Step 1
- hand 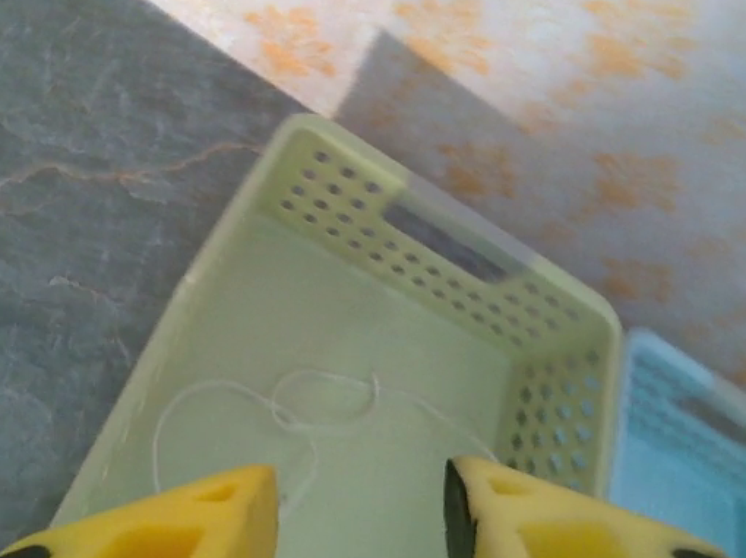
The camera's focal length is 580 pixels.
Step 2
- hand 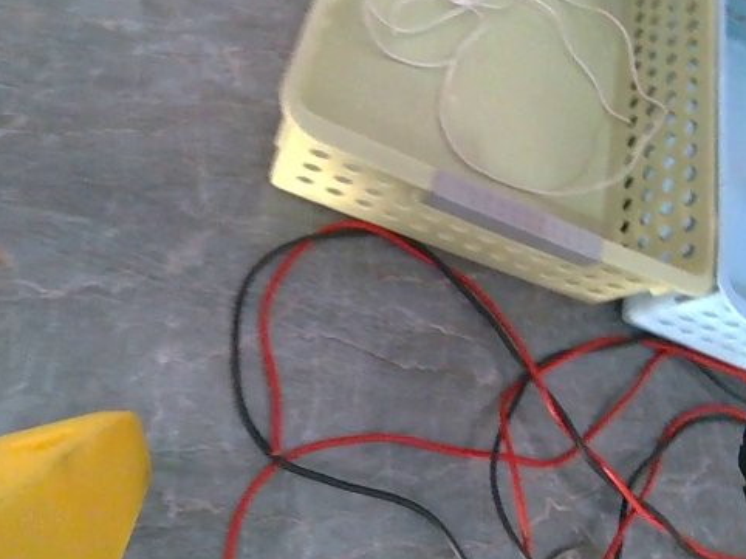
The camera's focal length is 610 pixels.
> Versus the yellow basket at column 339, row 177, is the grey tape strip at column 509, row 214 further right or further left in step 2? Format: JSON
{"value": "right"}
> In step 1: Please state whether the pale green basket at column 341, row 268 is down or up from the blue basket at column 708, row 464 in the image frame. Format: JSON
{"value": "up"}
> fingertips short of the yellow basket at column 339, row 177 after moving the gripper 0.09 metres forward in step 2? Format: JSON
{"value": true}
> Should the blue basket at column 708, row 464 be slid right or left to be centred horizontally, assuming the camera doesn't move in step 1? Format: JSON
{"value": "left"}
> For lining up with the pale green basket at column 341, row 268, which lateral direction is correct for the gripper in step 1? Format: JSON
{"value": "left"}
